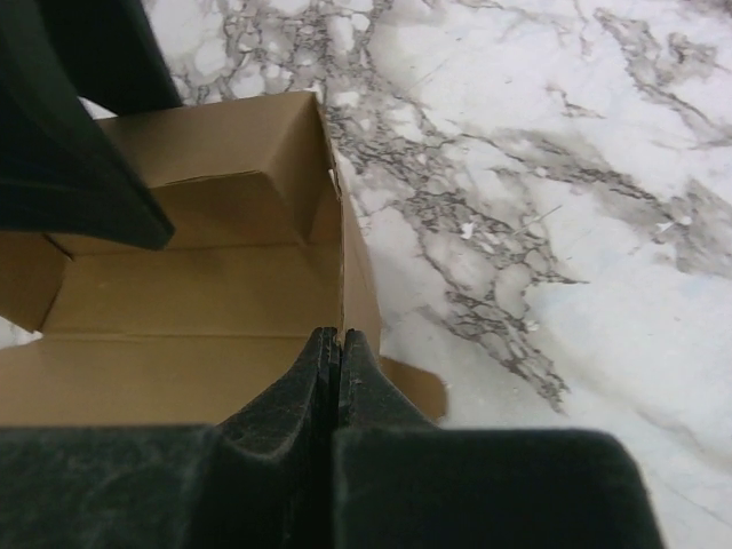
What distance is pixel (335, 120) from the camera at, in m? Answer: 0.285m from the camera.
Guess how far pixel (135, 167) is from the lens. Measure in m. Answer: Depth: 0.166m.
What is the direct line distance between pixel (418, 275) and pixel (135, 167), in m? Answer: Just about 0.130m.
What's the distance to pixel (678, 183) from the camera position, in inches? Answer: That's 8.9in.
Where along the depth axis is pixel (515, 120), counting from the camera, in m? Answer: Estimated at 0.259m.
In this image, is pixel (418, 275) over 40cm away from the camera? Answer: no
